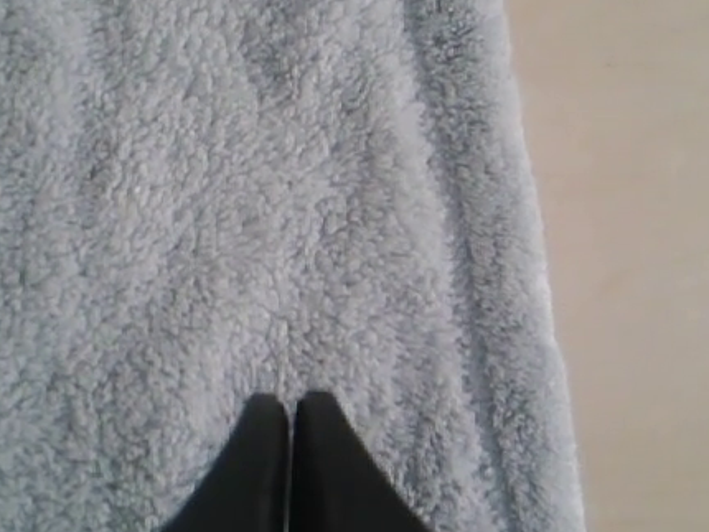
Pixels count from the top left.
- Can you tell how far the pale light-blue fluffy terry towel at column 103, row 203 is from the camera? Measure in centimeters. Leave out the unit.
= 16.1
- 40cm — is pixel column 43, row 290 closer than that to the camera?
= Yep
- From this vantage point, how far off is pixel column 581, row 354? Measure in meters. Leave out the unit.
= 0.184
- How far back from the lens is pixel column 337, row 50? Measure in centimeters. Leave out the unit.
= 17.2
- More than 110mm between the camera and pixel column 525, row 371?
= Yep
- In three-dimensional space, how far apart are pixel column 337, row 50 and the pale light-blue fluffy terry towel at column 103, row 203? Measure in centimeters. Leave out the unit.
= 5.9
